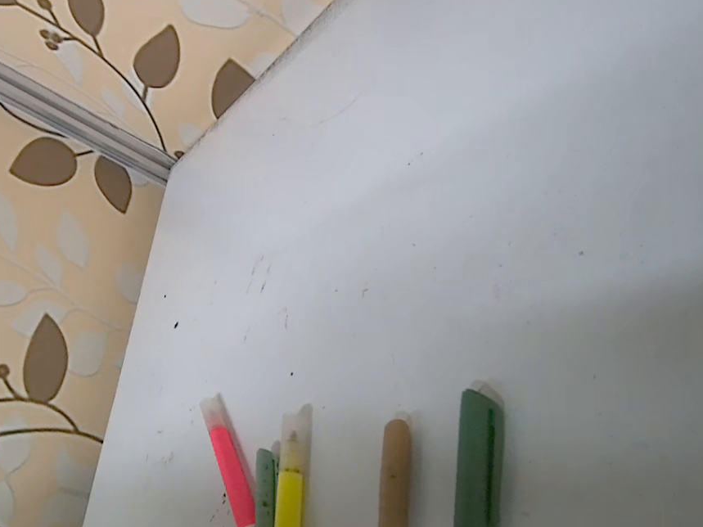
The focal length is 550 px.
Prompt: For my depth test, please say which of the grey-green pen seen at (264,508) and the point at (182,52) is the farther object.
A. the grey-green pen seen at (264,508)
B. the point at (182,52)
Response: B

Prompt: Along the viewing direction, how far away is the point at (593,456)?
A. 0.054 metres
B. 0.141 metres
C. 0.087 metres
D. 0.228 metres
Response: D

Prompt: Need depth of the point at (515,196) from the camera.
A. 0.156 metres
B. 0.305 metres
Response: B

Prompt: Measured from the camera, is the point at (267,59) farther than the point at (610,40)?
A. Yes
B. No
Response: A

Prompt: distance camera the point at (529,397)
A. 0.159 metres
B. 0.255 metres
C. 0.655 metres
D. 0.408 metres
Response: B

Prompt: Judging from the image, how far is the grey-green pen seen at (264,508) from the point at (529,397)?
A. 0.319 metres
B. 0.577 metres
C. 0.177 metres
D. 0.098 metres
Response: C

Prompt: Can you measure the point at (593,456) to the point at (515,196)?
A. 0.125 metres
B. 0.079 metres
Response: A

